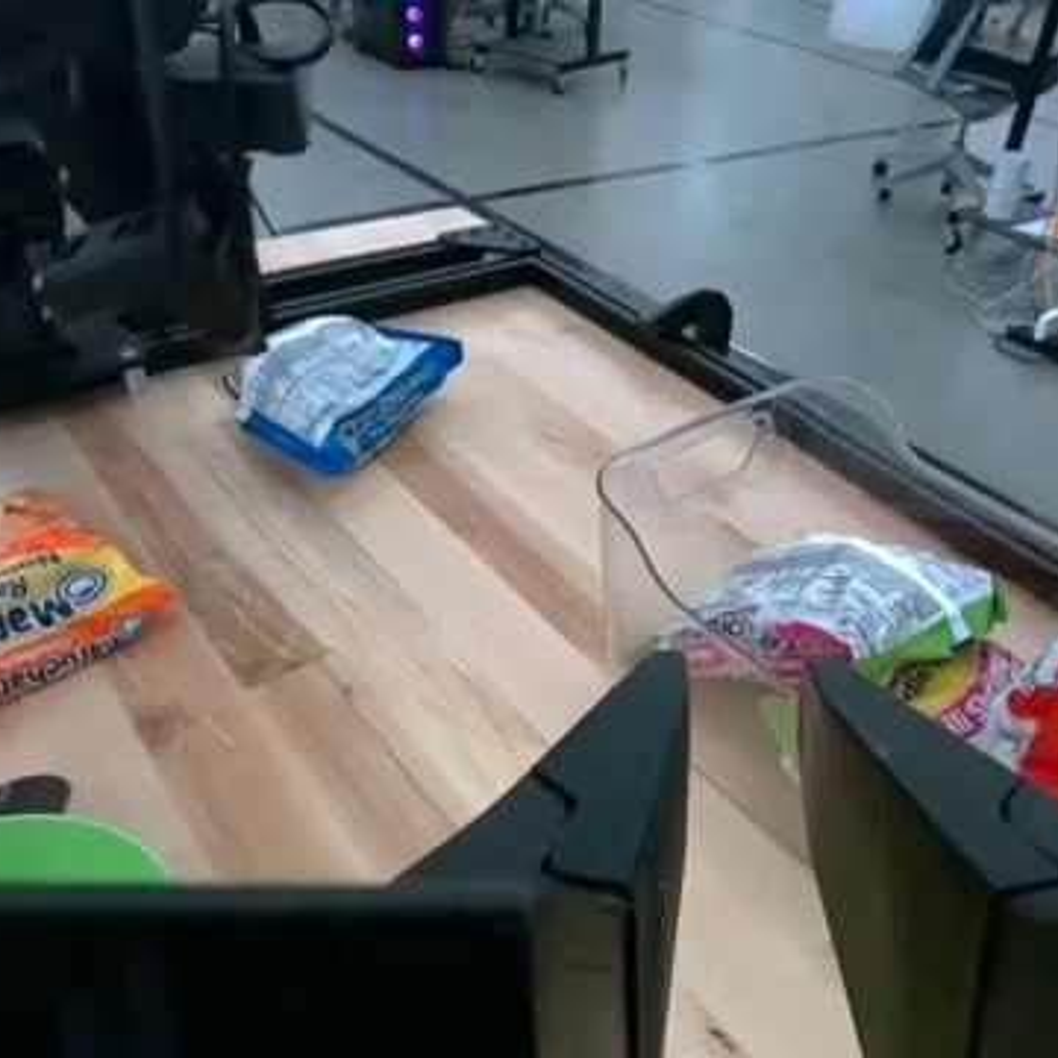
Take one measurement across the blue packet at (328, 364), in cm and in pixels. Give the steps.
Real span ≈ 8.3 cm
Edges: (292, 328), (396, 431)
Span in pixels = √((396 - 292)² + (431 - 328)²) = 146 px
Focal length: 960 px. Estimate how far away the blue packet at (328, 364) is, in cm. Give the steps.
Depth = focal length × real span / span in pixels = 960 × 8.3 / 146 = 54.6 cm
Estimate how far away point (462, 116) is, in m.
4.27
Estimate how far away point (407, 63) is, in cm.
488.0
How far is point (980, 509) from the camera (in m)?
0.54
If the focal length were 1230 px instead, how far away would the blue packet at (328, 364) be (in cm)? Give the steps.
Depth = focal length × real span / span in pixels = 1230 × 8.3 / 146 = 69.9 cm
